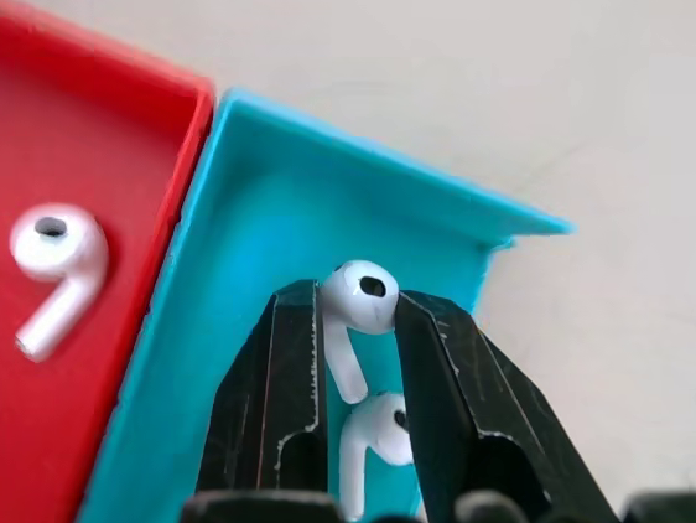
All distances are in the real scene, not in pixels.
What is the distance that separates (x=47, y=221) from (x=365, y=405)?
0.267ft

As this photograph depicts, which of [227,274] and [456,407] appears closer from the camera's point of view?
[456,407]

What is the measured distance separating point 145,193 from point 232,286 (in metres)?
0.029

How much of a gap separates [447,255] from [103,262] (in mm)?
83

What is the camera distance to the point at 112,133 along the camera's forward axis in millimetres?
107

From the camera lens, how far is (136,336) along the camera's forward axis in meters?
0.094

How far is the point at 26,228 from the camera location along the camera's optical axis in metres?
0.096

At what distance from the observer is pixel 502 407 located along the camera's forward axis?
66 millimetres

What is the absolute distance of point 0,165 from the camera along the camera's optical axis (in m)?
0.102

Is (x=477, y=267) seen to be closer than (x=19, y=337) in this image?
No

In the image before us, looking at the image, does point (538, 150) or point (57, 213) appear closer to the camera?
point (57, 213)

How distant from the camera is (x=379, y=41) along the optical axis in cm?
12.0

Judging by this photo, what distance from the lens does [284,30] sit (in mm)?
114

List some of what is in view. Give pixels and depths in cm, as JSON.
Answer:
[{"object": "earbuds", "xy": [358, 286], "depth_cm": 9.8}]

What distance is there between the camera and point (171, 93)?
0.093 m

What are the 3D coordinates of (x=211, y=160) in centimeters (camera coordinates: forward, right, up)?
(8.7, -2.5, 1.8)

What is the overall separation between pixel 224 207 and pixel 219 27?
0.041 meters

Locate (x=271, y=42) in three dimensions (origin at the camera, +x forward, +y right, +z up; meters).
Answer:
(0.113, -0.018, 0.050)
